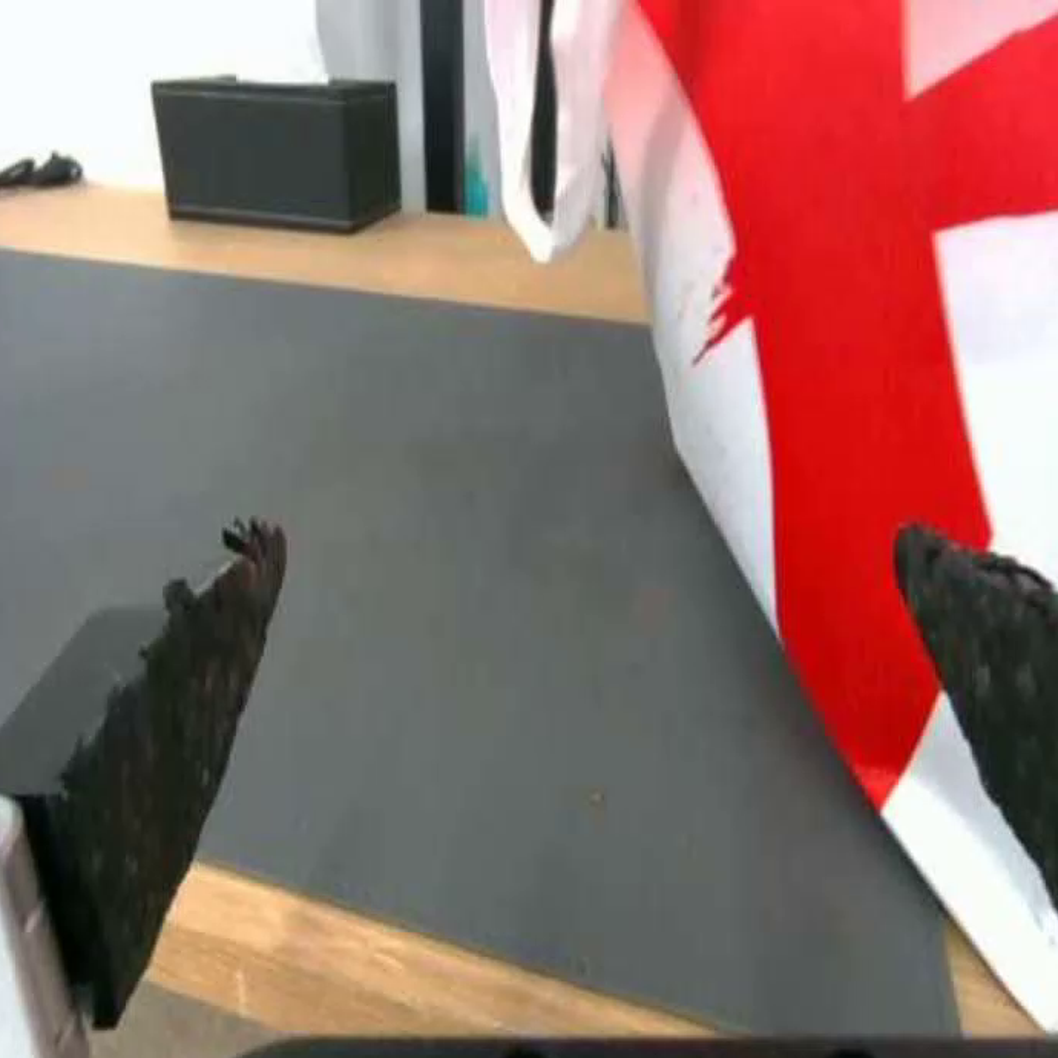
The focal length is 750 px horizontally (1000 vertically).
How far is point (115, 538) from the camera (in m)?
0.318
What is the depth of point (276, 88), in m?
0.685
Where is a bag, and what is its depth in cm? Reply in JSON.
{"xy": [952, 235], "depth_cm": 14.8}
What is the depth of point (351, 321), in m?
0.523
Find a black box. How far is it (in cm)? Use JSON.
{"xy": [278, 155], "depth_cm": 70.1}
